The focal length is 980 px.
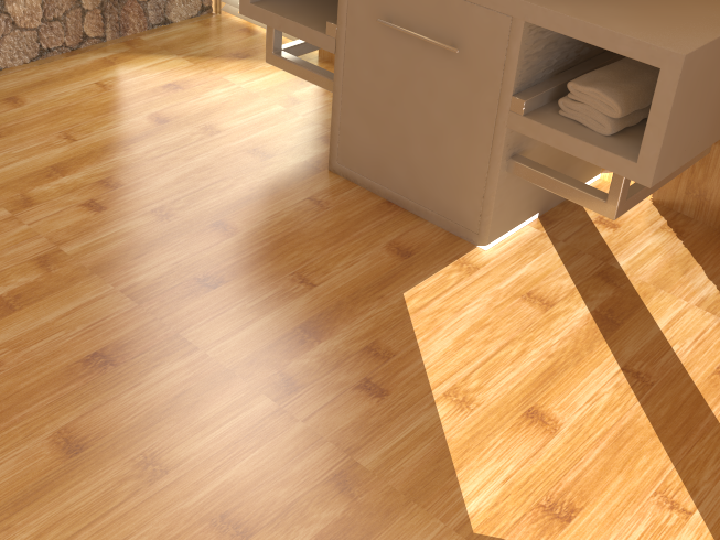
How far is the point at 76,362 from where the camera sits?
176 cm

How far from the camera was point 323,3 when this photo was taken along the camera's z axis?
2.39 m

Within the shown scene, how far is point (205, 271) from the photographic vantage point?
2.02m

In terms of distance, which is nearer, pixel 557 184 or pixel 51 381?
pixel 51 381

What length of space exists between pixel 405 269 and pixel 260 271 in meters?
0.30

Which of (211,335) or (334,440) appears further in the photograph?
(211,335)

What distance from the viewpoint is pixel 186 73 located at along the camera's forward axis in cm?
282

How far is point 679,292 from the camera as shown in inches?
81.6

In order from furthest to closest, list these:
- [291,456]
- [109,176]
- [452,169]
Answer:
1. [109,176]
2. [452,169]
3. [291,456]

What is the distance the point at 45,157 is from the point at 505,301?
1163 millimetres

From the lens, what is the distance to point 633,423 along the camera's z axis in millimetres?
1729

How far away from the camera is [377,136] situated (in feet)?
7.35

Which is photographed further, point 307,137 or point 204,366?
point 307,137

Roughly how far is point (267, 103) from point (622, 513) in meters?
1.56

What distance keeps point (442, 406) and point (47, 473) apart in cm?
66

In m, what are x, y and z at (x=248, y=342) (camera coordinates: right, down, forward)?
(-0.21, 0.13, 1.84)

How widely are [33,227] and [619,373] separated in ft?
4.09

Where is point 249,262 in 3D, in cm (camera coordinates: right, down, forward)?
(-23, -2, 205)

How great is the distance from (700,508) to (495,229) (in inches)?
30.6

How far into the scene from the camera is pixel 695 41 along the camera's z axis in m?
1.72

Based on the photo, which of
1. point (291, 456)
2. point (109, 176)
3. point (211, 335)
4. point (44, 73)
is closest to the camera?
point (291, 456)

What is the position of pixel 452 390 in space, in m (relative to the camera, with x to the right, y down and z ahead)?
(0.17, 0.22, 1.77)

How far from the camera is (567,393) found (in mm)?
1782
